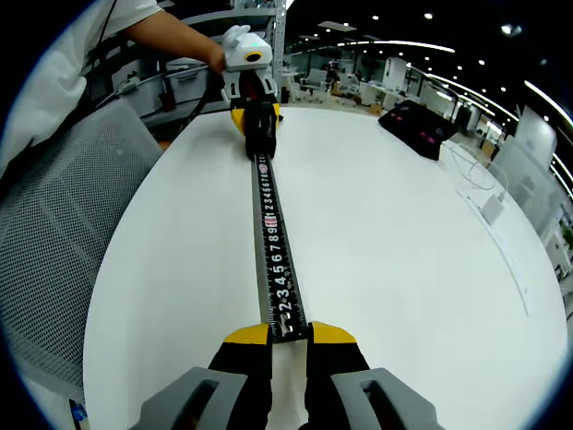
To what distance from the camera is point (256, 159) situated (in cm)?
26.8

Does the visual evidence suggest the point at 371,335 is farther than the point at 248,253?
No

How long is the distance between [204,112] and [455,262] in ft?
3.995

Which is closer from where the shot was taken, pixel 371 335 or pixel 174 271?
pixel 371 335

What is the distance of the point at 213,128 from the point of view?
41.8 centimetres

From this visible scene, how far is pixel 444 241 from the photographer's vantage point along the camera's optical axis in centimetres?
17.8

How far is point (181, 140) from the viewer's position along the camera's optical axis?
374 millimetres

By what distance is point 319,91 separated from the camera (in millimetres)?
4075

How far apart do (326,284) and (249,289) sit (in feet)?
0.195

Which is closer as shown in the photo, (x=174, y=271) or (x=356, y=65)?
(x=174, y=271)

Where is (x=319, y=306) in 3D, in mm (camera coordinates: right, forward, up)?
(24, 131, -67)

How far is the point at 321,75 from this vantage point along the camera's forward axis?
3782mm

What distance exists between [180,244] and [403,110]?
64.1 centimetres

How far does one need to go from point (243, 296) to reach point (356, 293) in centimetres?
8.8

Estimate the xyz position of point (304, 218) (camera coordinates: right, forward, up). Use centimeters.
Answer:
(1.9, 20.2, -0.3)

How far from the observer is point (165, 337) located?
103 mm

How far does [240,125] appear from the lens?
31.0cm

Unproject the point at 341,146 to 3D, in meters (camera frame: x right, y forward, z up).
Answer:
(0.107, 0.357, 0.136)

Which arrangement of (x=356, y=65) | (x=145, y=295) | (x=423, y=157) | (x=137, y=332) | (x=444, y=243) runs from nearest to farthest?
(x=137, y=332)
(x=145, y=295)
(x=444, y=243)
(x=423, y=157)
(x=356, y=65)

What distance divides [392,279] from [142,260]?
23.1cm

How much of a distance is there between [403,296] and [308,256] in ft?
0.302

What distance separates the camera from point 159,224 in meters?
0.184

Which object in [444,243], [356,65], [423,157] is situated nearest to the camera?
[444,243]
